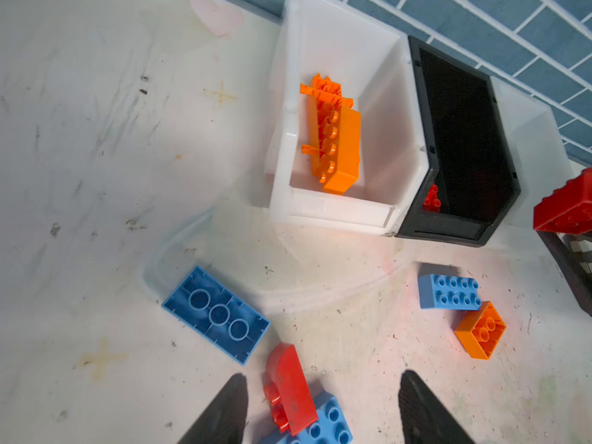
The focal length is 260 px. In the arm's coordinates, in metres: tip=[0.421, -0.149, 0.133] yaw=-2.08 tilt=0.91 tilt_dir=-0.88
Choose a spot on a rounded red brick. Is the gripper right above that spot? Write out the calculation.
Rounded red brick: pixel (287, 384)
Spot straight below the gripper: (256, 354)
Error right in the image ≈ 0.017 m
Error up in the image ≈ -0.016 m
Image right, in the arm's axes = (cos(yaw), sin(yaw)) = (cos(-2.08), sin(-2.08)) = (-0.487, -0.873)
Image up, in the arm's axes = (-sin(yaw), cos(yaw)) = (0.873, -0.487)
Move = error right × image right + error up × image up = 0.017 × (-0.487, -0.873) + (-0.016) × (0.873, -0.487) = (-0.022, -0.007) m
Goal = tip + move = (0.421, -0.149) + (-0.022, -0.007) = (0.399, -0.156) m
Length of the move = √((-0.022)² + (-0.007)²) = 0.023 m
Lined up (within 0.02 m)? 0.023 ≥ 0.02, so no
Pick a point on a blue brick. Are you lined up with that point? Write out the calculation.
Blue brick: pixel (448, 291)
Spot straight below the gripper: (256, 354)
Error right in the image ≈ 0.186 m
Error up in the image ≈ 0.050 m
Image right, in the arm's axes = (cos(yaw), sin(yaw)) = (cos(-2.08), sin(-2.08)) = (-0.487, -0.873)
Image up, in the arm's axes = (-sin(yaw), cos(yaw)) = (0.873, -0.487)
Move = error right × image right + error up × image up = 0.186 × (-0.487, -0.873) + 0.050 × (0.873, -0.487) = (-0.047, -0.187) m
Goal = tip + move = (0.421, -0.149) + (-0.047, -0.187) = (0.374, -0.336) m
Length of the move = √((-0.047)² + (-0.187)²) = 0.193 m
Lined up (within 0.02 m)? 0.193 ≥ 0.02, so no
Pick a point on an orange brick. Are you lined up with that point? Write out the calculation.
Orange brick: pixel (481, 331)
Spot straight below the gripper: (256, 354)
Error right in the image ≈ 0.226 m
Error up in the image ≈ 0.015 m
Image right, in the arm's axes = (cos(yaw), sin(yaw)) = (cos(-2.08), sin(-2.08)) = (-0.487, -0.873)
Image up, in the arm's axes = (-sin(yaw), cos(yaw)) = (0.873, -0.487)
Move = error right × image right + error up × image up = 0.226 × (-0.487, -0.873) + 0.015 × (0.873, -0.487) = (-0.097, -0.205) m
Goal = tip + move = (0.421, -0.149) + (-0.097, -0.205) = (0.324, -0.354) m
Length of the move = √((-0.097)² + (-0.205)²) = 0.227 m
Lined up (within 0.02 m)? 0.227 ≥ 0.02, so no
